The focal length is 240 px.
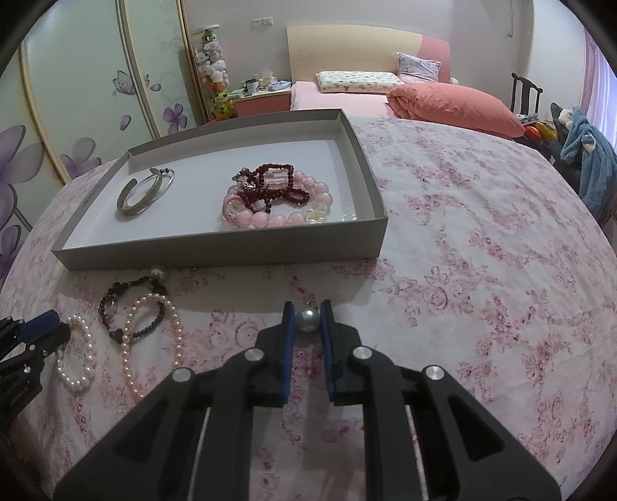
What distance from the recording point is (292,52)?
4.837ft

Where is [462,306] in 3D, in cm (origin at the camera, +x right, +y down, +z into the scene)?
(9.8, 3.5, 12.3)

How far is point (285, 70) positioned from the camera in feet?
5.393

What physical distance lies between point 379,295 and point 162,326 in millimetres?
141

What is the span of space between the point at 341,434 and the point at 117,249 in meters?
0.189

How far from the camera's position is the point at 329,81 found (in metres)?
1.398

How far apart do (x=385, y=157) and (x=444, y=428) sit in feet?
0.826

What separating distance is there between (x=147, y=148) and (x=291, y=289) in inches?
12.67

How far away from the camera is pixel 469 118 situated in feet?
2.623

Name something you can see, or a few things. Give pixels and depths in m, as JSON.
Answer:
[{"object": "single grey pearl pendant", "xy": [307, 319], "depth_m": 0.117}]

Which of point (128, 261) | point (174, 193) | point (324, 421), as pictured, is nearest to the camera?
point (324, 421)

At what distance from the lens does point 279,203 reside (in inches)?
7.46

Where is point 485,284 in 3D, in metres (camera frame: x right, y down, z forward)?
(0.125, 0.023, 0.130)

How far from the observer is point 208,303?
5.48 inches

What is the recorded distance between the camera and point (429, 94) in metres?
0.827

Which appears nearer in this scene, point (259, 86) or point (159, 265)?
point (159, 265)

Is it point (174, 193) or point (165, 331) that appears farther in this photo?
point (174, 193)

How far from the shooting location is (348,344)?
0.284ft
